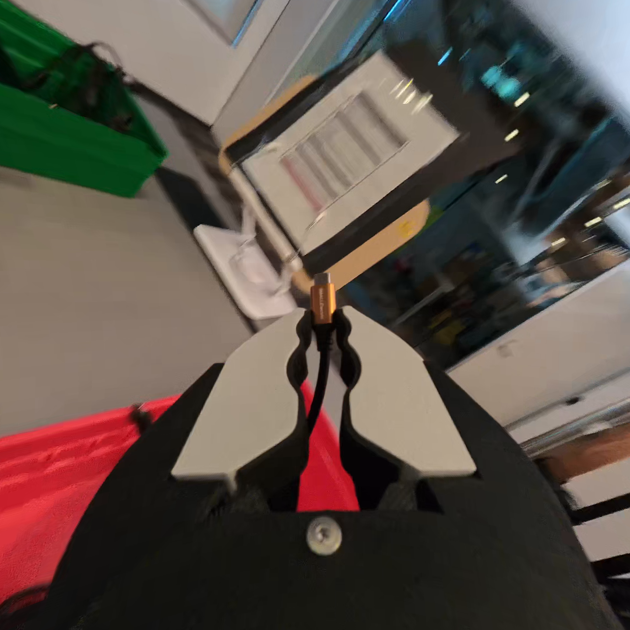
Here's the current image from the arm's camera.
Operator: Between the spot at (x=468, y=464) and the spot at (x=385, y=309), how much farther out is the latter? Tell me briefly.
Robot: Approximately 4.02 metres.
Operator: What depth does the camera see the spot at (x=379, y=131) at? Tell me briefly.
Robot: 0.48 metres, roughly.
Operator: What is the depth value of the spot at (x=193, y=117)? Tell me briefly.
Robot: Estimated at 3.28 metres.
Operator: Please compute the straight-line distance between the spot at (x=468, y=464) and the spot at (x=282, y=95). Tell me briefly.
Robot: Roughly 0.63 metres in a straight line.
Operator: How far do you reckon the spot at (x=589, y=26) is from the spot at (x=621, y=127)? Tell me briefly.
Robot: About 1.28 metres.
Operator: camera to the spot at (x=589, y=26) distance pls
Tell me briefly.
Robot: 1.96 metres from the camera.
Operator: In this picture, how far from the camera is the spot at (x=621, y=127)? Tell me briefly.
Robot: Close to 2.70 metres.
Operator: What's the camera depth reading for the spot at (x=282, y=95)? Tell me briefly.
Robot: Its depth is about 0.53 metres.
